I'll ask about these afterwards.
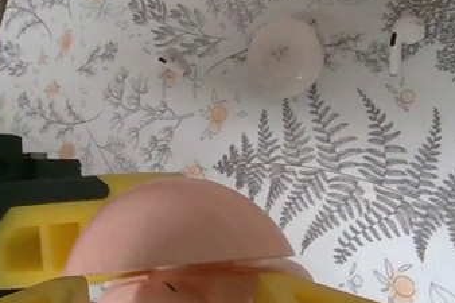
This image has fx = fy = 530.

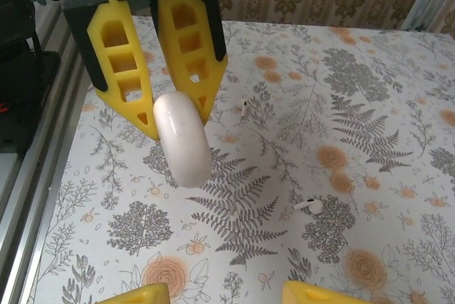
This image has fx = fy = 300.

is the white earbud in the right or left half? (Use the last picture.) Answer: right
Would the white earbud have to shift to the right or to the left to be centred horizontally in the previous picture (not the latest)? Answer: left
